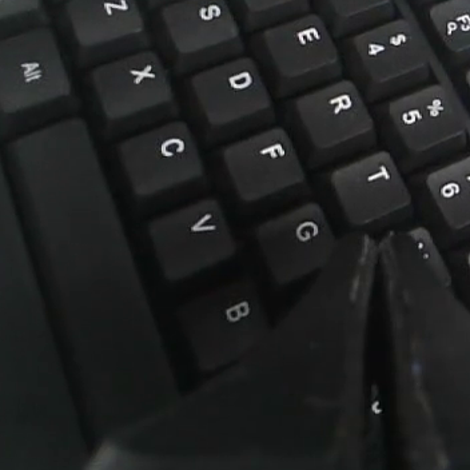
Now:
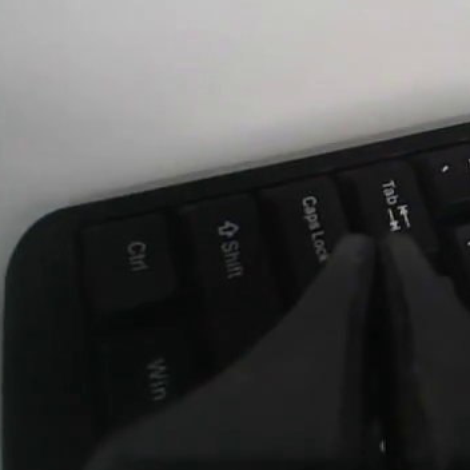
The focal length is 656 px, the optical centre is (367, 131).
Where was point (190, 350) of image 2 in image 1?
out of view
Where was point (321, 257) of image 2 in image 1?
out of view
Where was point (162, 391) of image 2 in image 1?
out of view
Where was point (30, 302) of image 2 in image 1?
out of view
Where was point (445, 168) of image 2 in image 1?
out of view
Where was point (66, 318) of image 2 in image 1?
out of view
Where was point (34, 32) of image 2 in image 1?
out of view
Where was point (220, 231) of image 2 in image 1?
out of view
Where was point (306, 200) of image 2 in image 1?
out of view
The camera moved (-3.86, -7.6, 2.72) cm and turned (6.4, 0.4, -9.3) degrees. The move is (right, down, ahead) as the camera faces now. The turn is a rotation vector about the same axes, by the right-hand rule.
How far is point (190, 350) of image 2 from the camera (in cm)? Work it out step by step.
Match in image 1: out of view, so can't triangulate
Estimated depth: about 13.0 cm
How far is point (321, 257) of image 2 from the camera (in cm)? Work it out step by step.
Match in image 1: out of view, so can't triangulate
Estimated depth: about 14.2 cm
